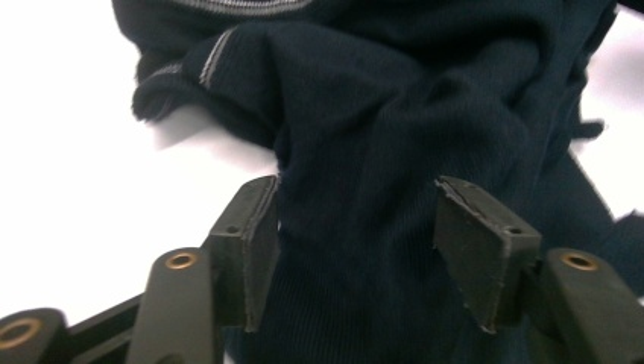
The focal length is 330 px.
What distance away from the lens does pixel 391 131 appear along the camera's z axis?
137 mm

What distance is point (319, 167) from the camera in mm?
157

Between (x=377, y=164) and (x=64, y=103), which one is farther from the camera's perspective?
(x=64, y=103)

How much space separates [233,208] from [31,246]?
5.26 inches

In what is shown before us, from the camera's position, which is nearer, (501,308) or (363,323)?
(501,308)

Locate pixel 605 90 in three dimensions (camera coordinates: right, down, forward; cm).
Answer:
(24.0, -7.8, 27.8)

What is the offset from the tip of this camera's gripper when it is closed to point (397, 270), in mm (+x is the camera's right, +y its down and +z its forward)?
(18, 26, 10)

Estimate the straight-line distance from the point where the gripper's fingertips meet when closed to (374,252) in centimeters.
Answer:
2.9

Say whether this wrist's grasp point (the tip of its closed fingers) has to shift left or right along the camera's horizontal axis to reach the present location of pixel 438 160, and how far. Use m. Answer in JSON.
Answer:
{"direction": "right", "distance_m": 0.036}

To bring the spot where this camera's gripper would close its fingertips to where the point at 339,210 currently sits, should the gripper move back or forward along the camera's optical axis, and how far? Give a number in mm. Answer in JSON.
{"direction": "forward", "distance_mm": 35}

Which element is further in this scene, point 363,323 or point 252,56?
point 252,56

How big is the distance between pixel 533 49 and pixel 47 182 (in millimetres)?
259

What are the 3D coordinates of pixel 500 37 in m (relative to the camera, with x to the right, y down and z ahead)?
(0.091, -0.074, 0.167)

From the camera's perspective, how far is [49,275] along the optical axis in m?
0.146

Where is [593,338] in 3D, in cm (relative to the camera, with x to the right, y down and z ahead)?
(4.1, 2.4, 4.9)

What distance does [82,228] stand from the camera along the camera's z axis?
0.159 metres

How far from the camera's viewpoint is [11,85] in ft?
0.668

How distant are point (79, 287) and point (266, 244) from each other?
0.115 metres

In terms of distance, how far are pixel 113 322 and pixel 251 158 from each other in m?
0.138

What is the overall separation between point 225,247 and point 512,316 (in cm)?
6.5

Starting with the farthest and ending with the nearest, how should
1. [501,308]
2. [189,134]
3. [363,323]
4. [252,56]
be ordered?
[189,134] → [252,56] → [363,323] → [501,308]

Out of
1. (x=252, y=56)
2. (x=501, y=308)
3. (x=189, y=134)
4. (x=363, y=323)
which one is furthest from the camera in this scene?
(x=189, y=134)

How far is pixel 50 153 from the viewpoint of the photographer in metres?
0.181

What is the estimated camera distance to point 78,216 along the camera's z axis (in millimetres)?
163

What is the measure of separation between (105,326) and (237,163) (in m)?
0.135

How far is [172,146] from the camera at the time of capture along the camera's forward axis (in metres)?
0.191

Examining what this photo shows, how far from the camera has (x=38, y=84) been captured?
8.19 inches
